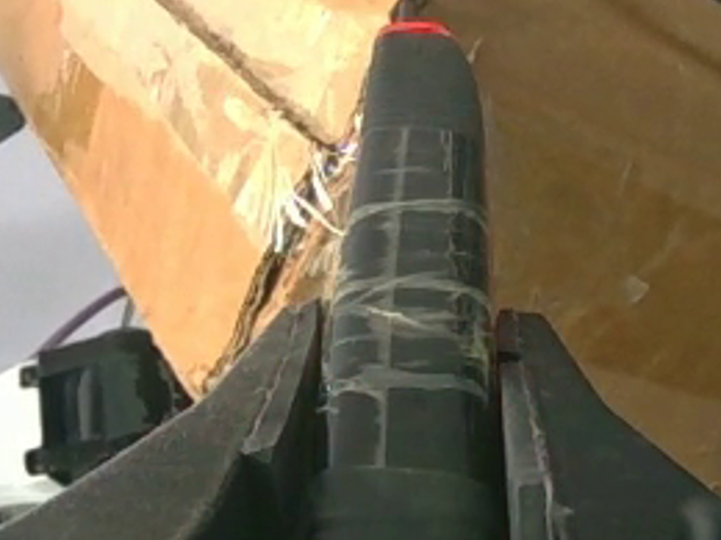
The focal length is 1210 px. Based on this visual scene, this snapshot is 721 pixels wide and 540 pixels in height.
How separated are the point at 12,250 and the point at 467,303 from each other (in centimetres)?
83.9

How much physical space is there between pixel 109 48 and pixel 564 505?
0.284m

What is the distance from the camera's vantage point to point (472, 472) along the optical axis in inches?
4.26

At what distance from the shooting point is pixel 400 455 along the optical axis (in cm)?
10.8

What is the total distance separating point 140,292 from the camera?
301mm

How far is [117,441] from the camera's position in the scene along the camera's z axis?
60.4cm

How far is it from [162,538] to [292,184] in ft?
0.544

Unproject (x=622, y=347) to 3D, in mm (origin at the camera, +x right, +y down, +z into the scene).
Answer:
(65, 19, 294)

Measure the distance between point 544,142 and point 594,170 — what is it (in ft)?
0.054

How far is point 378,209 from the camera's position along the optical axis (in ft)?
0.454

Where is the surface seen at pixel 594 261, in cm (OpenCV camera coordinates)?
(5.4, -0.2, 27.3)

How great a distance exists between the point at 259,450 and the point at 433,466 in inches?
0.66

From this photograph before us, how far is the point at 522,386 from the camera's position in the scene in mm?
114

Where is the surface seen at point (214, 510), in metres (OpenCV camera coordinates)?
(-0.010, 0.017, 0.086)

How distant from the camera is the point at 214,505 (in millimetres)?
86

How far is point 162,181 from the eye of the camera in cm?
29.8

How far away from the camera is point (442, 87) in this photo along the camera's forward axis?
0.162 meters
